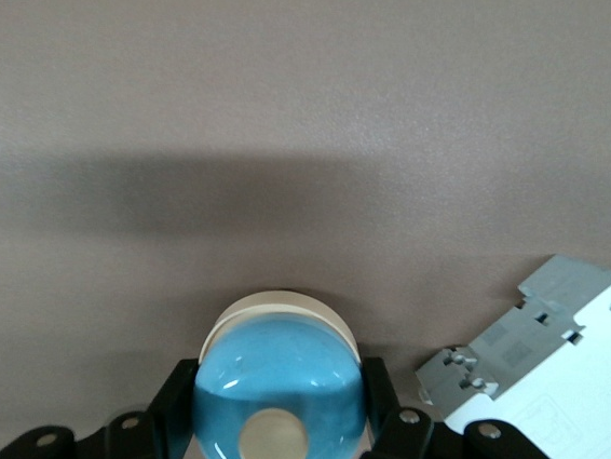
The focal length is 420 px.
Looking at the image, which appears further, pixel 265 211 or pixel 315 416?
pixel 265 211

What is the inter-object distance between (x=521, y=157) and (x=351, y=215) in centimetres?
6.6

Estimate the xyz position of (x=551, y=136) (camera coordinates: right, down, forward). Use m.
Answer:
(0.090, -0.034, 0.151)

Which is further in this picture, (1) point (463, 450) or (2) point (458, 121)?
(2) point (458, 121)

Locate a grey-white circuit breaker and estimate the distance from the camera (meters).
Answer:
(564, 380), 0.128 meters

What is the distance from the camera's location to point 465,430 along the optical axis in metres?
0.106

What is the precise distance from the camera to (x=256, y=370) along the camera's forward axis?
0.127 metres

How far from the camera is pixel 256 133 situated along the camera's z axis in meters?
0.152

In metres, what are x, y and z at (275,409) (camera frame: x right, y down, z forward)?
(-0.009, 0.052, 0.121)

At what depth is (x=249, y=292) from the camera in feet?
0.527

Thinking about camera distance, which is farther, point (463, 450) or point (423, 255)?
point (423, 255)

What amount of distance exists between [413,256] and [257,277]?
0.060 meters

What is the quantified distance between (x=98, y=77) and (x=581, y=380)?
19.1cm

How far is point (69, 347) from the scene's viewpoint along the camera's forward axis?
0.538ft

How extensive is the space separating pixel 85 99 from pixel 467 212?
0.147 m

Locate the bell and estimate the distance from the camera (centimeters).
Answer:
[280,396], 12.4 centimeters

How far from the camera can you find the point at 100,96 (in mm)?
151

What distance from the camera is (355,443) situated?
0.135 metres

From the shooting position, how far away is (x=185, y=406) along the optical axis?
0.135 meters
